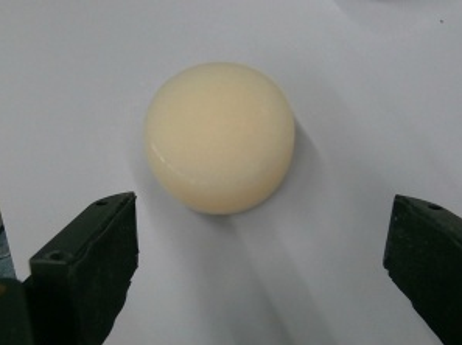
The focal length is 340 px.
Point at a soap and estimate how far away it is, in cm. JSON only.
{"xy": [220, 139], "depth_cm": 12.8}
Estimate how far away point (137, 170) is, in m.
0.171
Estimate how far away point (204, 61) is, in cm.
19.1
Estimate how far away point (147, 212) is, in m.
0.163
